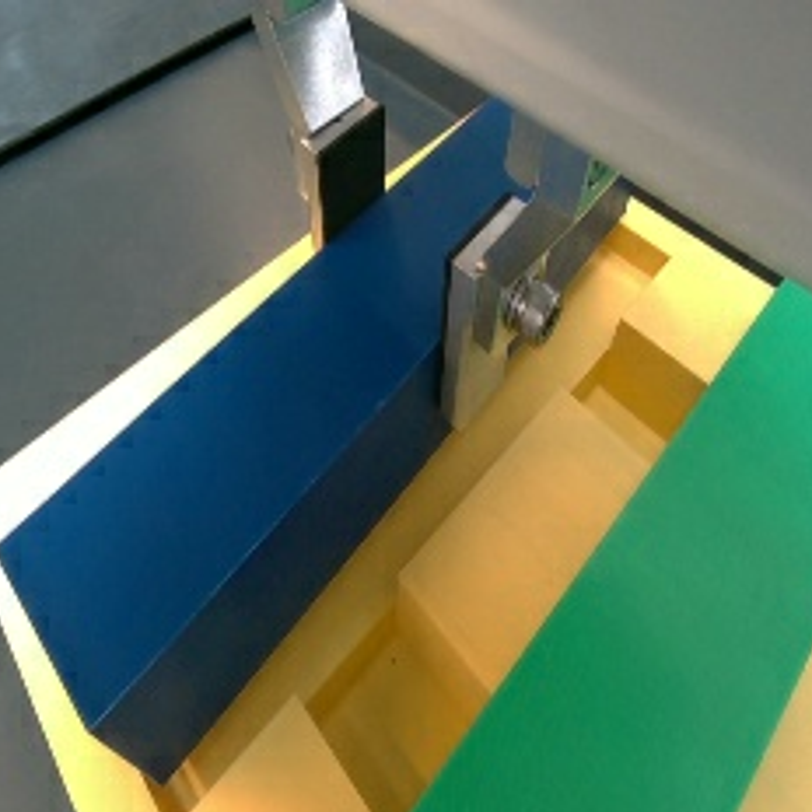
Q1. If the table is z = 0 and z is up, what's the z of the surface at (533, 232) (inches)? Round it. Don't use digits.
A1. four inches

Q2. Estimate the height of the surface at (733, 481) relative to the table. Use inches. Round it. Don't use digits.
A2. three inches

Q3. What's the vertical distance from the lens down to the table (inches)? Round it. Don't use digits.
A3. seven inches

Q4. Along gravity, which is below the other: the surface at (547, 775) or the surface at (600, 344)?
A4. the surface at (600, 344)

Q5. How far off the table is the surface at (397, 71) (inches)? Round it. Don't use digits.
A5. zero inches

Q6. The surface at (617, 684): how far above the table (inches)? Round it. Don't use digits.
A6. three inches

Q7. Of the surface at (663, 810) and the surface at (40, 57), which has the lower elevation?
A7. the surface at (40, 57)

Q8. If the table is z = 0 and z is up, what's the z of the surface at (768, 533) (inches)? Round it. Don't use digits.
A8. three inches

